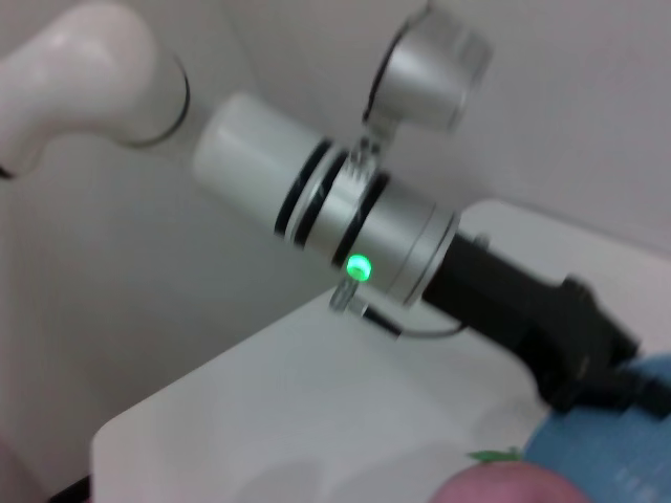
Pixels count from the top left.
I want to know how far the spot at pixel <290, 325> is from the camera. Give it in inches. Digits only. 31.2
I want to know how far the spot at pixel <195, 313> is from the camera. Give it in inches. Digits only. 61.2
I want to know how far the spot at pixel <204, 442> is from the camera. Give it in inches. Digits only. 26.0
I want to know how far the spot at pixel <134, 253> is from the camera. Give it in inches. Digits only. 57.1
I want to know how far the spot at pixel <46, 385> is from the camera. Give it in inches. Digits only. 63.2
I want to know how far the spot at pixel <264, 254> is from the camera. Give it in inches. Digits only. 57.6
